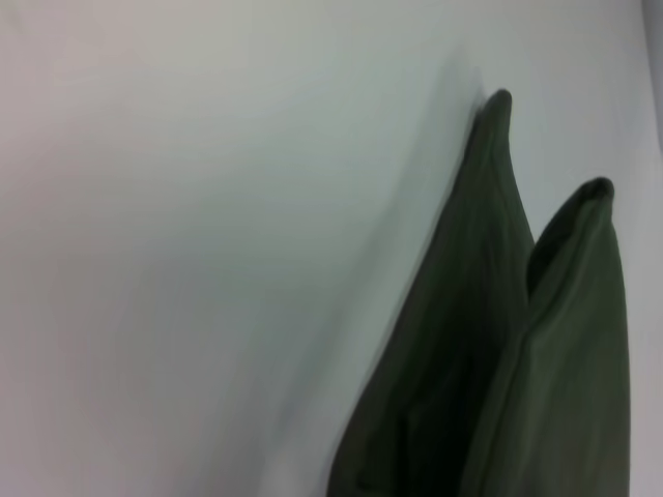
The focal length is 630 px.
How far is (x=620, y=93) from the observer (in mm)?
605

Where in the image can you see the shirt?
(487, 362)

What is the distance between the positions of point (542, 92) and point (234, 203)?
287 mm

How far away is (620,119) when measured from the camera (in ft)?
1.962

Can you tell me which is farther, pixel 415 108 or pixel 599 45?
pixel 599 45

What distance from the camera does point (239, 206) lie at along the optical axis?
0.501ft

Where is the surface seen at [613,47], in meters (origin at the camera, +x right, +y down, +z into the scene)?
(0.267, -0.190, 0.589)

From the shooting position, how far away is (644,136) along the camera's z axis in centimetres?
74.0

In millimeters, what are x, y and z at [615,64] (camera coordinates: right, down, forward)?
(272, -175, 595)

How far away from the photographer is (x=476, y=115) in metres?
0.291

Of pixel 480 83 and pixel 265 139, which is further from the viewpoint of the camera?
pixel 480 83

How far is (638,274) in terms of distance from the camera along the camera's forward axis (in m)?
0.644

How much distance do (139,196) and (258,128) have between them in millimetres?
43

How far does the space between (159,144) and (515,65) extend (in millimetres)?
261

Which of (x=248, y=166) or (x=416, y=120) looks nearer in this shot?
(x=248, y=166)

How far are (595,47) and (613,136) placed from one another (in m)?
0.089

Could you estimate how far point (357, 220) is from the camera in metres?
0.199

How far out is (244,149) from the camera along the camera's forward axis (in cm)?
15.5
